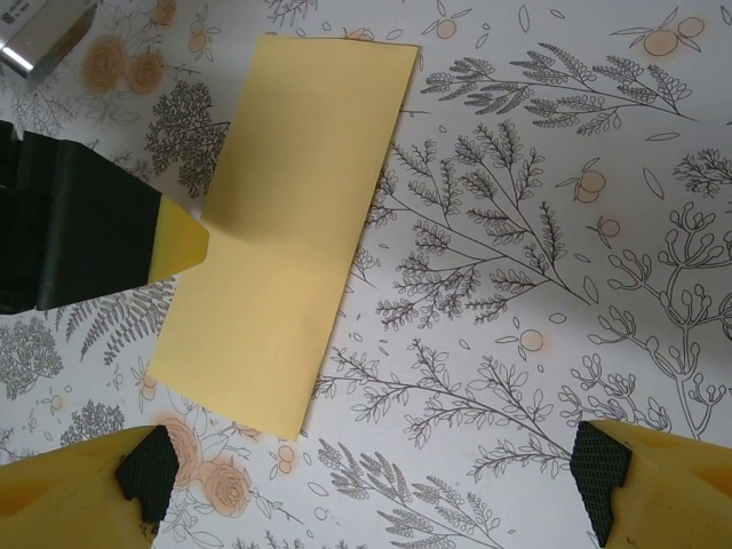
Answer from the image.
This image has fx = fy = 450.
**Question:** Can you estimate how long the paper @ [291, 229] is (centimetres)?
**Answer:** About 20.7 cm.

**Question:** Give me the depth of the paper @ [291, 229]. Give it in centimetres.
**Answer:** About 23.2 cm.

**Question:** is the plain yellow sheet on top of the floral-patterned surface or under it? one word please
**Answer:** on

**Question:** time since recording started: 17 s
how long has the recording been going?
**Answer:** 17 seconds

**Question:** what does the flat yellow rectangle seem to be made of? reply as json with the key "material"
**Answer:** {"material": "paper"}

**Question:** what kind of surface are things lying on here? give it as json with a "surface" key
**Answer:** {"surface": "white covering printed with plants and orange flowers"}

